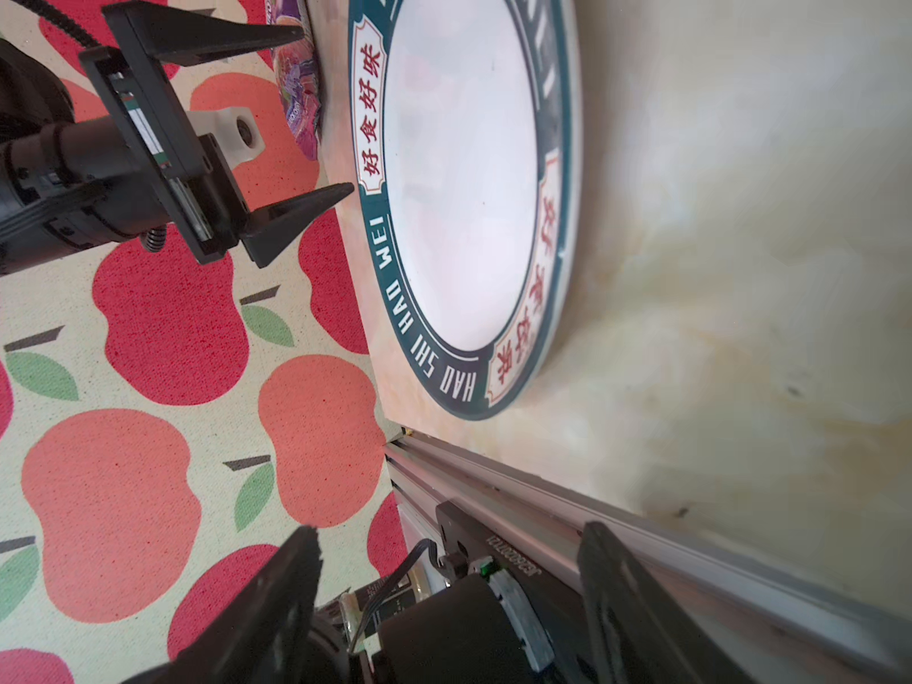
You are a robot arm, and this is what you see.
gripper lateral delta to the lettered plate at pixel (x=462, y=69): 0.7 centimeters right
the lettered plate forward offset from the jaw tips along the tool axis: 8.8 centimeters
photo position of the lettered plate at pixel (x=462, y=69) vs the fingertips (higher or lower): higher
